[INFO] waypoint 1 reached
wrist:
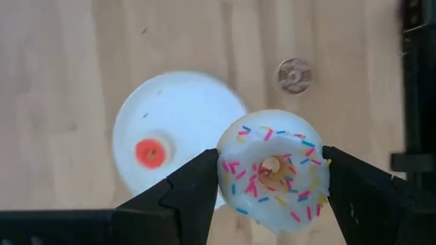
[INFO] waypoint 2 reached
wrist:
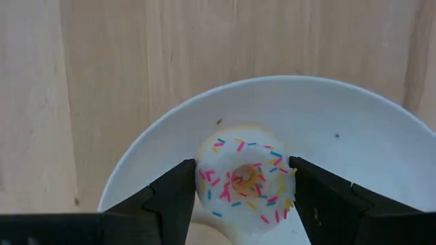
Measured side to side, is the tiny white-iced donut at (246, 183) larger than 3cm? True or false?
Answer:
True
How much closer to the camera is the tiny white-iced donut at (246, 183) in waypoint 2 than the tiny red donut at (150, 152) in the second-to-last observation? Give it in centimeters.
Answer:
23.1
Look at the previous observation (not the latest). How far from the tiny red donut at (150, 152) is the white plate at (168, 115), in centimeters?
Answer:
5.5
